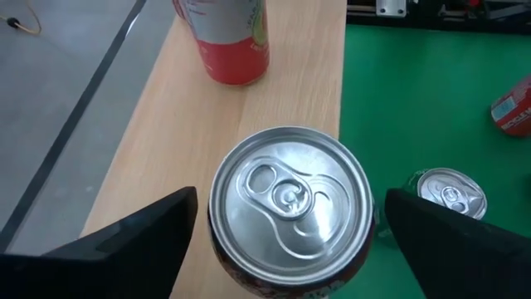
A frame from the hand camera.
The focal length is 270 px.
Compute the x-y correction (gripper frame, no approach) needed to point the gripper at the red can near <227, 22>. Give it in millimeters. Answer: Left by 39 millimeters and up by 77 millimeters
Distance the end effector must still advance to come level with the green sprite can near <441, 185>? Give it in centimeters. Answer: Around 11.2 centimeters
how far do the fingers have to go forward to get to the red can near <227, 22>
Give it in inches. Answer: Around 4.5 inches
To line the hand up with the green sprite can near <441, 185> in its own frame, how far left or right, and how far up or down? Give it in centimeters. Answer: Right by 14.1 centimeters and down by 5.1 centimeters
